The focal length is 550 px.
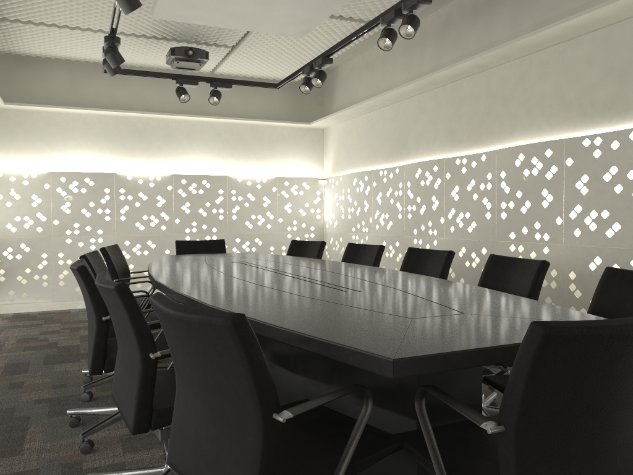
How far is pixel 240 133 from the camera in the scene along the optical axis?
635 centimetres

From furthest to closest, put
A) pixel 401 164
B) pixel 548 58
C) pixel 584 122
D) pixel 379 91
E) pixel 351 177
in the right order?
pixel 351 177, pixel 379 91, pixel 401 164, pixel 548 58, pixel 584 122

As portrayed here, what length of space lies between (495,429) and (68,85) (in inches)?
226

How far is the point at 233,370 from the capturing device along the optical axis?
3.64ft

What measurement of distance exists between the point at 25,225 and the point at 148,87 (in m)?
1.91

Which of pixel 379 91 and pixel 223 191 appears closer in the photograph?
pixel 379 91

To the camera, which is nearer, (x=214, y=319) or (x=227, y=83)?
(x=214, y=319)

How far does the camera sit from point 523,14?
3.73 m

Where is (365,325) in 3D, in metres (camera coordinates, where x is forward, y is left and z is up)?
(1.43, -0.13, -0.23)

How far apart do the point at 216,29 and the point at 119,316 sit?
3.51 meters

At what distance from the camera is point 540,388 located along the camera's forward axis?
0.99 metres

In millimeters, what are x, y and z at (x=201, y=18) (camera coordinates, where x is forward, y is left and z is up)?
(3346, 704, 1334)

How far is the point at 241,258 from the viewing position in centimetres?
382

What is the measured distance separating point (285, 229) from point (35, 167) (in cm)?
271

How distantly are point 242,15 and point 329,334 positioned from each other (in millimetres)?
2559

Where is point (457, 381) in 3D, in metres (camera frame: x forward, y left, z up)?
(1.53, -0.39, -0.40)

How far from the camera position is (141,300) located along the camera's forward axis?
3681 millimetres

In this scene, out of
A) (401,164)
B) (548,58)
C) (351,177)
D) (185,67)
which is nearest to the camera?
(548,58)

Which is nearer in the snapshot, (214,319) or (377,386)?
(214,319)

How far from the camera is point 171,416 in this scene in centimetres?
164

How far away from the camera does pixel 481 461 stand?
1.24 metres

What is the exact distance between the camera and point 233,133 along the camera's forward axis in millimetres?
6318

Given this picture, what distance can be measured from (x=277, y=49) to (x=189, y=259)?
237 cm
